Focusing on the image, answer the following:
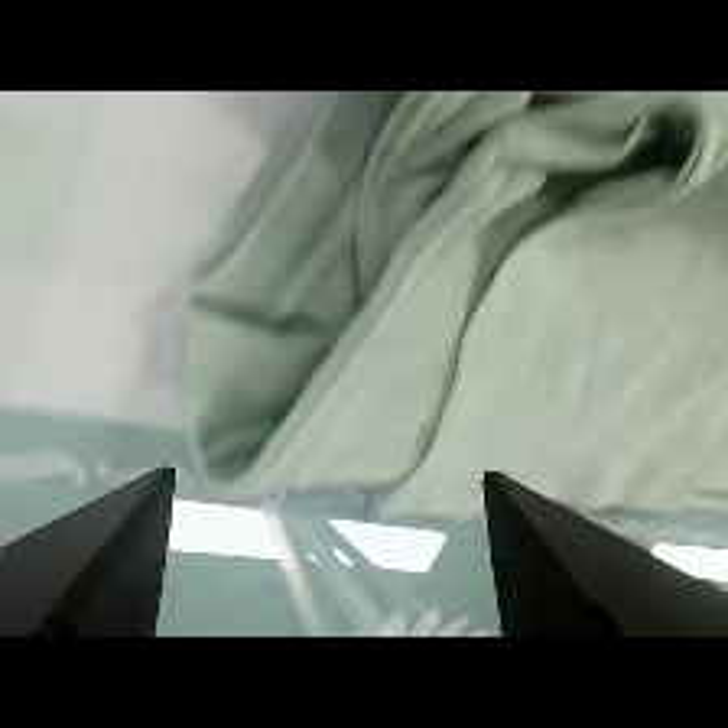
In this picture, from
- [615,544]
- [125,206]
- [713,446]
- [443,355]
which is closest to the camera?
[615,544]

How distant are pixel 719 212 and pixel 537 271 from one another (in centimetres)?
8.6

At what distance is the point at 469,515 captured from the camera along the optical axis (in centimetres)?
32.8

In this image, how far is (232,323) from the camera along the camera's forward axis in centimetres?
23.4

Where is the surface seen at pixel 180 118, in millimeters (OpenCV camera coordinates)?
(-41, -66, 199)

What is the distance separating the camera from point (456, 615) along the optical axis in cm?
35.9

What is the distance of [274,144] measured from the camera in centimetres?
21.3

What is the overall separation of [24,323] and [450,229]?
0.417 feet

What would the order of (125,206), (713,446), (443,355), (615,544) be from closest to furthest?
(615,544)
(125,206)
(443,355)
(713,446)

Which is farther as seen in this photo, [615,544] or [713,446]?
[713,446]

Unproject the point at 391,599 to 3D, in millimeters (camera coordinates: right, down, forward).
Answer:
(22, 95, 332)

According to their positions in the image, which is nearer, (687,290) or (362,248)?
(362,248)

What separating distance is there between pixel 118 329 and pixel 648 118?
18.6 centimetres

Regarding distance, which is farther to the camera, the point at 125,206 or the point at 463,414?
the point at 463,414

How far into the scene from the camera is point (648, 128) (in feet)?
0.870

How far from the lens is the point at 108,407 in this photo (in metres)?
0.230

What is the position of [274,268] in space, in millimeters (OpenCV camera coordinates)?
(-19, -32, 231)

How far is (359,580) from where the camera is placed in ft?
1.040

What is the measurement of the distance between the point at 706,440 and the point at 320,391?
0.223m

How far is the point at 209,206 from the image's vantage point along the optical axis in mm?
214

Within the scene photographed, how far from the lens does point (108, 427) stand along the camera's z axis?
23.3 centimetres

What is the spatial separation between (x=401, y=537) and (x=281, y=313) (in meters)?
0.122

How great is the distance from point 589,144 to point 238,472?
0.520ft
